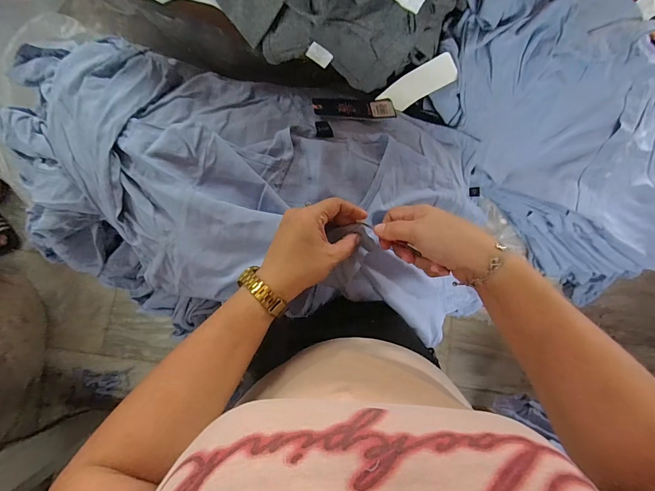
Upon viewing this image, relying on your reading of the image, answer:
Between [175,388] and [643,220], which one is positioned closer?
[175,388]

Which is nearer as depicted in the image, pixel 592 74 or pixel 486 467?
pixel 486 467

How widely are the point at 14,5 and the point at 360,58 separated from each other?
0.74 m

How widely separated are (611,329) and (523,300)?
5.653 feet

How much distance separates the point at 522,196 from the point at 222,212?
1.709ft

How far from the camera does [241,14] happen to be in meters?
0.40

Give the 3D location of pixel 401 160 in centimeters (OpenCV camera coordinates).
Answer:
(10.3, -11.8, 47.2)

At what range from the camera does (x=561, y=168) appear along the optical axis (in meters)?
0.60

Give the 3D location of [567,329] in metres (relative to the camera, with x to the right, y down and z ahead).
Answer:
(0.183, 0.064, 0.261)

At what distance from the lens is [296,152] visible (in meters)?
0.45

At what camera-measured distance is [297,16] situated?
38.3cm

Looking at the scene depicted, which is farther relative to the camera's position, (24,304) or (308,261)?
(24,304)

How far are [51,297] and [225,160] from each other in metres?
1.20

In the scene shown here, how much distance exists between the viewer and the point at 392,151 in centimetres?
46.7

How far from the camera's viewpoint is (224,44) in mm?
527

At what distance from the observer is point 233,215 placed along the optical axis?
15.33 inches

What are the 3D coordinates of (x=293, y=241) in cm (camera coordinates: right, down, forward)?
(-3.1, -0.4, 31.6)

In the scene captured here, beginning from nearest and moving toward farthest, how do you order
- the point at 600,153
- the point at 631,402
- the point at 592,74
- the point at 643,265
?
the point at 631,402, the point at 592,74, the point at 600,153, the point at 643,265

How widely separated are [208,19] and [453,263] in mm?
496

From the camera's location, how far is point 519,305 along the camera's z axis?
0.28 m

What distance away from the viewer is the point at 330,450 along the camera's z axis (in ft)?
0.59

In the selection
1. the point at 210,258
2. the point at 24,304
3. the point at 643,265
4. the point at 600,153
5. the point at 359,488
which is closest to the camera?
the point at 359,488

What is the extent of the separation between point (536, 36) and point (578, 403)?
1.593 feet
